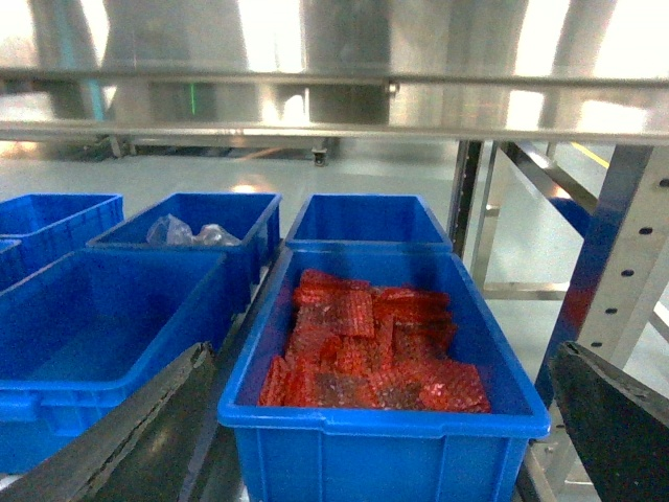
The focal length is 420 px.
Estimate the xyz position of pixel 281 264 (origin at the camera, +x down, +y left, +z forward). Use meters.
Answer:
(0.007, 0.113, 0.789)

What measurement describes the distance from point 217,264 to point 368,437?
485 mm

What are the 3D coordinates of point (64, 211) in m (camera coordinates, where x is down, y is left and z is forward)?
(-0.153, 0.874, 1.314)

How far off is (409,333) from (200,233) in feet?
2.30

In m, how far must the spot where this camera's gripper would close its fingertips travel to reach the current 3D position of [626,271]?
0.45

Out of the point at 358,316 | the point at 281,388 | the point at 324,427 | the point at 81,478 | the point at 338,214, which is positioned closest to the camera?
the point at 81,478

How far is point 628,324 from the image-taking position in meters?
0.47

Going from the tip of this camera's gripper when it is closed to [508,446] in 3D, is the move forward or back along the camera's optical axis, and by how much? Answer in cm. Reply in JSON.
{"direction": "forward", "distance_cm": 33.4}

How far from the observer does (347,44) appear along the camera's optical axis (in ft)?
0.69

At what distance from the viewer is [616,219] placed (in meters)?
0.41

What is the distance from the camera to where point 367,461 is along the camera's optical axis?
0.45 m

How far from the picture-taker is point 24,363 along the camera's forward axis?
70.3 cm

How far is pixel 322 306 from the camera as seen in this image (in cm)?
77.3

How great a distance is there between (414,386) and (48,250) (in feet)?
3.07

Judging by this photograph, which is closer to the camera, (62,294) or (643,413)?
(643,413)

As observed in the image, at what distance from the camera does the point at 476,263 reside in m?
1.13

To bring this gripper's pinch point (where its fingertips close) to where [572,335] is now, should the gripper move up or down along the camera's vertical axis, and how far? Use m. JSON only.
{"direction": "down", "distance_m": 0.066}

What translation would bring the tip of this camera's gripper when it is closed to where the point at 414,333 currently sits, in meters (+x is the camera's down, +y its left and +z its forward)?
(0.108, -0.120, 0.652)

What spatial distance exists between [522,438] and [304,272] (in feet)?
1.65

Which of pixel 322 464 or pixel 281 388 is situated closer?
pixel 322 464

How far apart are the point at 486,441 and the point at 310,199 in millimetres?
898

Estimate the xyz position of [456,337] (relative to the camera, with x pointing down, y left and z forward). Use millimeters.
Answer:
(138, -204, 752)

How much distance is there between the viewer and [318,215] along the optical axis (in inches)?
50.04

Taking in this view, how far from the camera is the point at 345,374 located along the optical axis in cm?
59.9

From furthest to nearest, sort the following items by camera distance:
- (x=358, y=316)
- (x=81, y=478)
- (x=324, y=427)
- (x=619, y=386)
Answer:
(x=358, y=316) > (x=324, y=427) > (x=619, y=386) > (x=81, y=478)

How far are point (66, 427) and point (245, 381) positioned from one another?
0.703 feet

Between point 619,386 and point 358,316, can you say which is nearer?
point 619,386
